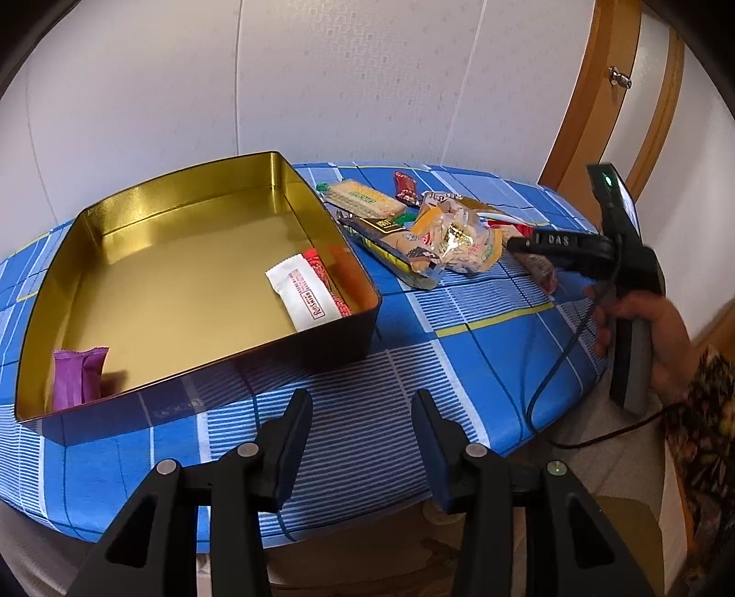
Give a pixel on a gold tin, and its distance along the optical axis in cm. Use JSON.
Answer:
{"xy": [184, 184], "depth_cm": 26.5}

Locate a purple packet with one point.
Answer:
[76, 377]

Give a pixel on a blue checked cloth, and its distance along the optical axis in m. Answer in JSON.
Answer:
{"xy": [460, 368], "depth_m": 0.201}

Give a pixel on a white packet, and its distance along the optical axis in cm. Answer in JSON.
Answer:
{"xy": [303, 294], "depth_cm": 19.9}

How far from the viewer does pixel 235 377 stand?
13.8cm

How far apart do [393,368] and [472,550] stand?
0.498 ft

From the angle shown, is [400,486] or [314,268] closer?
[400,486]

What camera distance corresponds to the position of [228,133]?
332mm

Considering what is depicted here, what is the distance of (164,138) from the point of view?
287 millimetres

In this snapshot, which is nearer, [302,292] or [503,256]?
[302,292]

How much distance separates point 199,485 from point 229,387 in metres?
0.084

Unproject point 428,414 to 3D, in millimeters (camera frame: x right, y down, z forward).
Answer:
(24, 35, 97)

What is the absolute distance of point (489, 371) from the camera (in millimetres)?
202

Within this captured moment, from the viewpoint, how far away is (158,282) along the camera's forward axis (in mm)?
209

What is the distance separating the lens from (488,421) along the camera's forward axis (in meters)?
0.174

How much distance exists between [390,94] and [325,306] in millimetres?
415

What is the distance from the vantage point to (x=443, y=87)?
369 mm

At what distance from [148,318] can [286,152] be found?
35.4 centimetres

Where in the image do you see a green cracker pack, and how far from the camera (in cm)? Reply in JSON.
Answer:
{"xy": [363, 200], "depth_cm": 29.3}

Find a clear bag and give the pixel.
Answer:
[460, 239]

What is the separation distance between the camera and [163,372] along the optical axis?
0.530ft

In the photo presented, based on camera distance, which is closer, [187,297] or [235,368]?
[235,368]

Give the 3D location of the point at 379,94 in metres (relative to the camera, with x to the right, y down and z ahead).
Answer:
(0.029, -0.374, 0.359)
